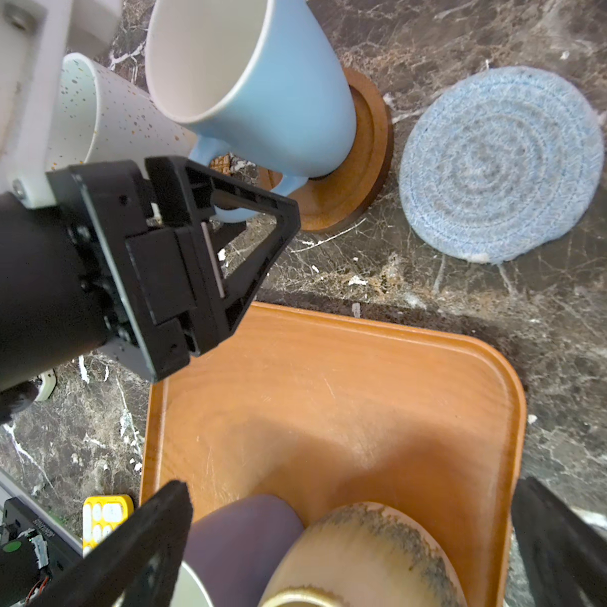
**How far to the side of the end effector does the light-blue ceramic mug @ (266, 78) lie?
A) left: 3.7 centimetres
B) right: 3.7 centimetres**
A)

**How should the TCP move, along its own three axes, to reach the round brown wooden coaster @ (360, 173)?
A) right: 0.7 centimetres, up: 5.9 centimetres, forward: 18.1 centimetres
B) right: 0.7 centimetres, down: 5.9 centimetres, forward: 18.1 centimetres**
A)

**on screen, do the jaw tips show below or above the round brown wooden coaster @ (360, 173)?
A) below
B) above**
A)

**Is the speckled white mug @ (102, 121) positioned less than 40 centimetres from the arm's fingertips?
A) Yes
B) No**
A)

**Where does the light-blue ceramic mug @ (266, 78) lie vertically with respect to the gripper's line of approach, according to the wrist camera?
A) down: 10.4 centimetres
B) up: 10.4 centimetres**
B)

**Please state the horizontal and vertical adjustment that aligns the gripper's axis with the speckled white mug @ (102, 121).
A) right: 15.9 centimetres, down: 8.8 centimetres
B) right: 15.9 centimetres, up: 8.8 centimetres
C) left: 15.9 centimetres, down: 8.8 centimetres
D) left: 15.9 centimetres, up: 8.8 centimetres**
D)

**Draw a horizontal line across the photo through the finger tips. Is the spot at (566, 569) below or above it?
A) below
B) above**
A)

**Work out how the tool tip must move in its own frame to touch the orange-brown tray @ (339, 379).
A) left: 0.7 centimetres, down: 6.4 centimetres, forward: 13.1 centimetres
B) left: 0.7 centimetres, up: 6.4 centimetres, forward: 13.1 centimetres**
A)

